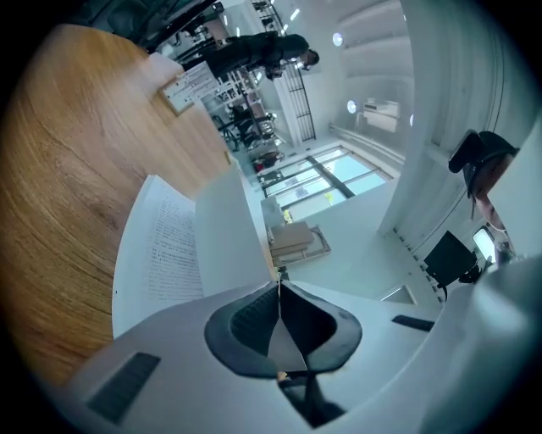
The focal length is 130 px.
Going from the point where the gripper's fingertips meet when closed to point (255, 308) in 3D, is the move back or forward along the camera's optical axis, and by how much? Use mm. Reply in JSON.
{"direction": "back", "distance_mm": 37}

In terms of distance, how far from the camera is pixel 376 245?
89.81 inches

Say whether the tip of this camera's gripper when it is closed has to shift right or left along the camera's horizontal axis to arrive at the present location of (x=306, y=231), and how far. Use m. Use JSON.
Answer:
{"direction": "right", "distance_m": 0.716}

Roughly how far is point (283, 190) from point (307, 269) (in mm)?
2943

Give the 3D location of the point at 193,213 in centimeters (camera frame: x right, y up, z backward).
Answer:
(-15.9, 0.8, -22.4)

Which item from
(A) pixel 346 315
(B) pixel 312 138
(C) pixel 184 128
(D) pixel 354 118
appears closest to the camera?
(A) pixel 346 315

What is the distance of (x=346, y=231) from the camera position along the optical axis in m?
2.686

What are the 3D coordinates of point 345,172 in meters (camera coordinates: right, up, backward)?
(2.521, 1.607, -4.133)

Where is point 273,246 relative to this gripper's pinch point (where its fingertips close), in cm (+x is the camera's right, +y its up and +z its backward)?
(-4.0, -56.2, -256.7)

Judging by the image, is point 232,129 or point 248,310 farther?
point 232,129

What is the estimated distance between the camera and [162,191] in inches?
6.44

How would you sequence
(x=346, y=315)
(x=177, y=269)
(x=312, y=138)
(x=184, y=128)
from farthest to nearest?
(x=312, y=138)
(x=184, y=128)
(x=177, y=269)
(x=346, y=315)

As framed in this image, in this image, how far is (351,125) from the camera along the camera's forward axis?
446.1cm

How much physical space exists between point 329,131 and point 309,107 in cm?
163.6

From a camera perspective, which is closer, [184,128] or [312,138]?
[184,128]

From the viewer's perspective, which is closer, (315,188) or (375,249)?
(375,249)

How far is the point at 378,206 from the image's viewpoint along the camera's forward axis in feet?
9.036

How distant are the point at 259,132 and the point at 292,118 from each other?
15.705ft

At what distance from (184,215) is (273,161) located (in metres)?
5.428

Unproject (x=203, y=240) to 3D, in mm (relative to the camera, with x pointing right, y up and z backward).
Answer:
(-119, -38, -195)

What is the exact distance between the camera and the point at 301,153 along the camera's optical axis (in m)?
5.194

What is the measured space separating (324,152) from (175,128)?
6.133 m

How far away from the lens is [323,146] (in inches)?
199.06

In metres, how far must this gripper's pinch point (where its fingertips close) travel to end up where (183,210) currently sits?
0.204

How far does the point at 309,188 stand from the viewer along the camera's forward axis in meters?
4.261

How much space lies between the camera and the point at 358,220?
8.967 ft

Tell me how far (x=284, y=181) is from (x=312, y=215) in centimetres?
216.1
